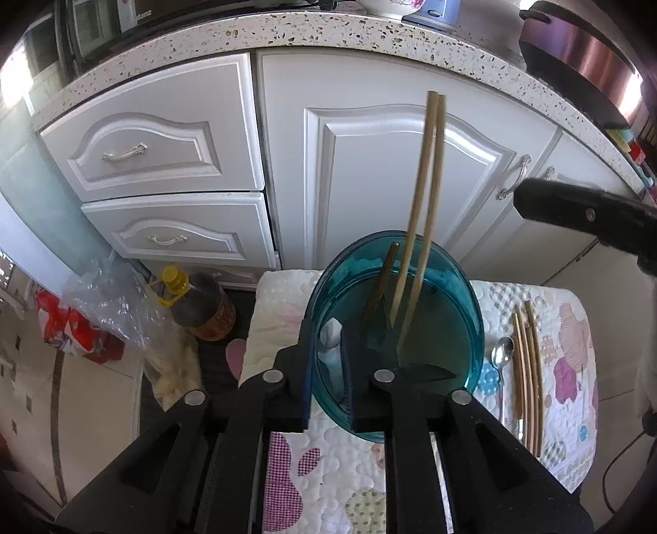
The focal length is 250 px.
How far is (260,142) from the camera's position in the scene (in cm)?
31.6

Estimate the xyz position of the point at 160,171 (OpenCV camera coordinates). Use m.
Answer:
(-0.261, -0.155, 0.317)

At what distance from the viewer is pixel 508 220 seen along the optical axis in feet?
1.36

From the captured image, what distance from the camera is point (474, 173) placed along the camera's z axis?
0.33m

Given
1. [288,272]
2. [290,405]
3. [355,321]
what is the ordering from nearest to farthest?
[290,405]
[355,321]
[288,272]

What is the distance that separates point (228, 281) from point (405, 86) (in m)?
0.65

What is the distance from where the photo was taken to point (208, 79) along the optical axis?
202 millimetres

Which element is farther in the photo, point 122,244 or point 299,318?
point 122,244

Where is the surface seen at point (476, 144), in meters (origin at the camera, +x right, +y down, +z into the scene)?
(0.219, -0.179, 0.285)

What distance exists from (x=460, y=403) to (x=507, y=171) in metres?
0.41

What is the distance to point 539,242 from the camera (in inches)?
18.02

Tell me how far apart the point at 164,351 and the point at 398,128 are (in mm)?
753

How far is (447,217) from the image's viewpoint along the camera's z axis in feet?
1.40

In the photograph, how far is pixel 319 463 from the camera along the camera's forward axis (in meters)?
0.19

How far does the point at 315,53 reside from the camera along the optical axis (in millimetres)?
198

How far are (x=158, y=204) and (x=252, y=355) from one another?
326 mm

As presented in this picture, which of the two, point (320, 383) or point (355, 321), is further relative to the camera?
point (355, 321)

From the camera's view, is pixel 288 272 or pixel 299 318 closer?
pixel 299 318

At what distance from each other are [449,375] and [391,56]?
0.30m

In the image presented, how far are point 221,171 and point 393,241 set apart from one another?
0.965 ft

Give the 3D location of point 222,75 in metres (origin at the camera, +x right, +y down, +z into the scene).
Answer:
(-0.112, -0.213, 0.201)

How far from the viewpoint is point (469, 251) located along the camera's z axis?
1.708ft

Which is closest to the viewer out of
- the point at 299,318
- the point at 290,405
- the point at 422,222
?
the point at 290,405
